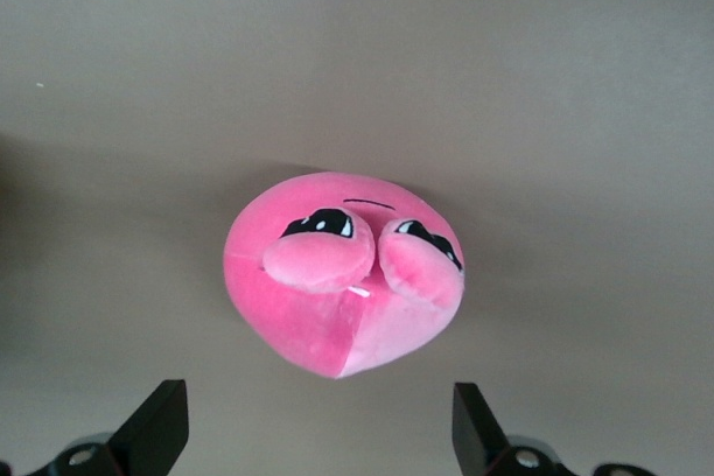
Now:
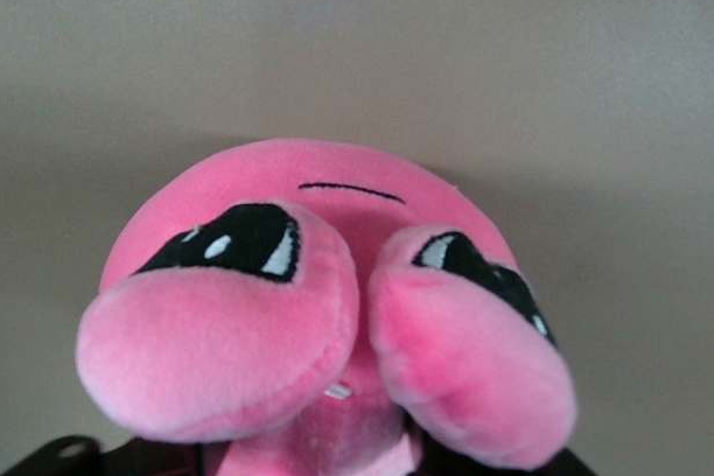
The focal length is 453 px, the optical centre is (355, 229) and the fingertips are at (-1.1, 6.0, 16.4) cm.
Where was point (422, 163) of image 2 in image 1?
[407, 185]
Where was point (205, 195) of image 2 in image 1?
[295, 202]
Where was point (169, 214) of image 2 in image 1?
[274, 210]
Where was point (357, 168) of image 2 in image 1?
[371, 191]
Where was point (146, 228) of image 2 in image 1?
[259, 219]
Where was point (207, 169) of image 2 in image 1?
[292, 189]
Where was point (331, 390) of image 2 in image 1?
[360, 292]
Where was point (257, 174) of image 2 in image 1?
[322, 193]
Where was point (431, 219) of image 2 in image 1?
[407, 216]
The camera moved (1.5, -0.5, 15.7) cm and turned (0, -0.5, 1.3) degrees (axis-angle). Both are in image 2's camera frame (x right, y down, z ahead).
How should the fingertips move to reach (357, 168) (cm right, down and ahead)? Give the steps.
Match in image 1: (371, 191)
Lens distortion: small
With the camera's turn undone = (371, 191) rotated by (0, 0.5, -1.3) degrees = (374, 191)
Disparity in y = 191 - 168 = 23 px
Pixels from centre = 191 - 229 = -38 px
Depth = (focal length * move down - pixels from centre * move ahead) / disparity = (453 * (-0.5) - (-38) * 15.7) / 23 = (-226.5 - (-596.6)) / 23 = 370.1 / 23 = 16.1 cm
Right of the camera = (x - centre x) * depth / focal length = (357 - 355) * 16.1 / 453 = 0.1 cm
Down from the camera = (y - centre y) * depth / focal length = (168 - 229) * 16.1 / 453 = -2.2 cm
Offset = (right, down, depth) - fingertips = (0.1, -2.2, 16.1) - (-1.1, 6.0, 16.4) = (1.2, -8.2, -0.3) cm
Between the fingers? no
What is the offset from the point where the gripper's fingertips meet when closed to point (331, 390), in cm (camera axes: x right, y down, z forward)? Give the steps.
Match in image 1: (360, 292)
Lens distortion: small
With the camera's turn undone = (360, 292) rotated by (0, 0.5, -1.3) degrees = (365, 292)
Disparity in y = 292 - 390 = -98 px
Pixels from centre = 292 - 229 = 63 px
Depth = (focal length * move down - pixels from centre * move ahead) / disparity = (453 * (-0.5) - 63 * 15.7) / (-98) = (-226.5 - 989.1) / (-98) = -1215.6 / (-98) = 12.4 cm
Right of the camera = (x - centre x) * depth / focal length = (331 - 355) * 12.4 / 453 = -0.7 cm
Down from the camera = (y - centre y) * depth / focal length = (390 - 229) * 12.4 / 453 = 4.4 cm
Offset = (right, down, depth) - fingertips = (-0.7, 4.4, 12.4) - (-1.1, 6.0, 16.4) = (0.4, -1.6, -4.0) cm
Between the fingers? no
